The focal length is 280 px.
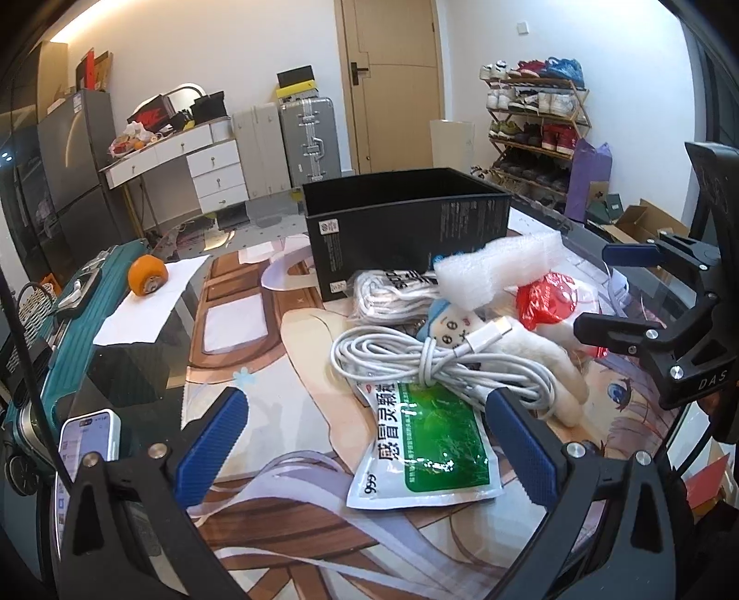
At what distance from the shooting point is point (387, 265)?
218 mm

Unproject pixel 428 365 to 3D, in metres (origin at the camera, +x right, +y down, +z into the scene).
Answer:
(0.031, 0.029, 0.138)

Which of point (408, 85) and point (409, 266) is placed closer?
point (409, 266)

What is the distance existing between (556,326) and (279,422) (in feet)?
0.557

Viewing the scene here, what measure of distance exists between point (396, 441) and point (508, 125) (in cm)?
194.4

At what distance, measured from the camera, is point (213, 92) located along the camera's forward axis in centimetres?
140.9

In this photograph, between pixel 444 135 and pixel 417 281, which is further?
pixel 444 135

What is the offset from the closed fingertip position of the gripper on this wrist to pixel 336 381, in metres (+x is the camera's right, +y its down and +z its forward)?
(-0.019, 0.010, 0.038)

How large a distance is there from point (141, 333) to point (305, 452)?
222mm

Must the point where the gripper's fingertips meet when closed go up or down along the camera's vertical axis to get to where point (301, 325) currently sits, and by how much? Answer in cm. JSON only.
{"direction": "up", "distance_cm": 2.1}

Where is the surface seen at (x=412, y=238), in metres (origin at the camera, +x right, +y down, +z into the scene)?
(0.034, -0.052, 0.208)

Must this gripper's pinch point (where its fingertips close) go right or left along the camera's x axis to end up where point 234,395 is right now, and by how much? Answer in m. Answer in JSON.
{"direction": "left", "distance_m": 0.051}

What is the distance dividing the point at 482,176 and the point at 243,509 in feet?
7.157

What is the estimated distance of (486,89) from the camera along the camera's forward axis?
62.51 inches

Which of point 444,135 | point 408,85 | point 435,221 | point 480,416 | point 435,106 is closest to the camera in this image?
point 480,416

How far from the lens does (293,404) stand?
156mm

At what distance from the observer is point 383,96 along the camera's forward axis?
190.7 centimetres

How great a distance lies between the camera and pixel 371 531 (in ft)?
0.320

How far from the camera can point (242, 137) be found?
1417mm

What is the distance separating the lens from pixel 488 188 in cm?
23.2

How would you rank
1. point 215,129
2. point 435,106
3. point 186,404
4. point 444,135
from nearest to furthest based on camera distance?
1. point 186,404
2. point 444,135
3. point 215,129
4. point 435,106

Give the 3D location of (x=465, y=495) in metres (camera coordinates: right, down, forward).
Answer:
(0.044, 0.084, 0.100)

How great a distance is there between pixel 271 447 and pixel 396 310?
0.355 ft

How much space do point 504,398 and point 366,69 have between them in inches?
100.44

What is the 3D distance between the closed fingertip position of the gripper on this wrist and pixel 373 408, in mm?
22

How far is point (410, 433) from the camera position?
125mm

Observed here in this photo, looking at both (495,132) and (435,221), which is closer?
(435,221)
